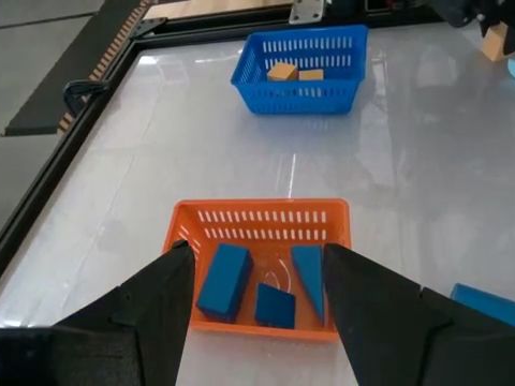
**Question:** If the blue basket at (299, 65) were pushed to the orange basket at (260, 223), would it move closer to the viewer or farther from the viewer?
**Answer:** closer

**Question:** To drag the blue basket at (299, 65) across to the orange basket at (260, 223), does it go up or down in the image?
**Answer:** down

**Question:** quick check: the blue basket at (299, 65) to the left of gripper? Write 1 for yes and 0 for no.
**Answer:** 0

